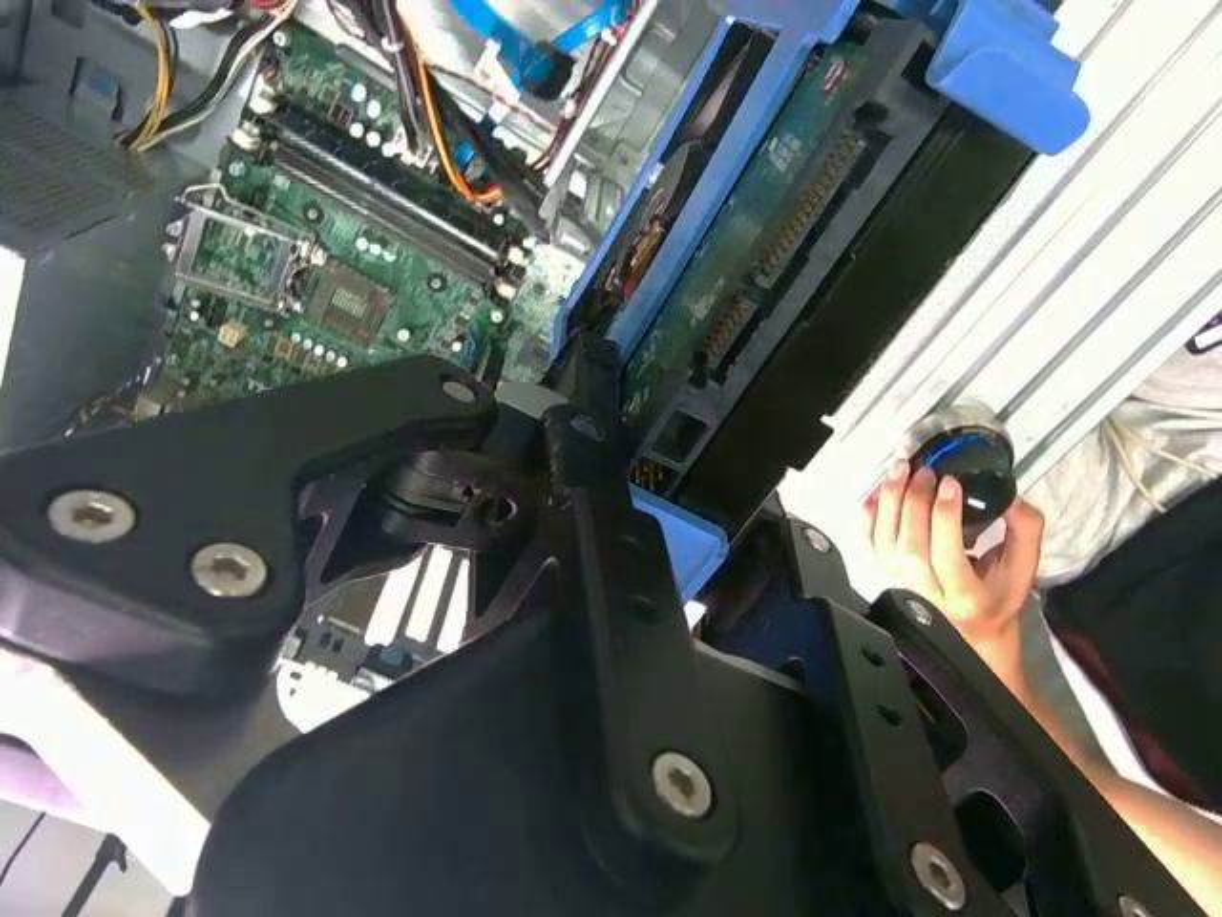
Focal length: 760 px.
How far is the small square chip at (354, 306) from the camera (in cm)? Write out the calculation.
Physical size ≈ 4.1 cm
Opposite edges: (315, 287), (382, 321)
Size in pixels = √((382 - 315)² + (321 - 287)²) = 75 px
Distance = focal length · physical size / size in pixels = 760 · 4.1 / 75 = 41.5 cm
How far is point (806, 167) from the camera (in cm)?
10.3
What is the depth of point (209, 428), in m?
0.080
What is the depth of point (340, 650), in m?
0.399
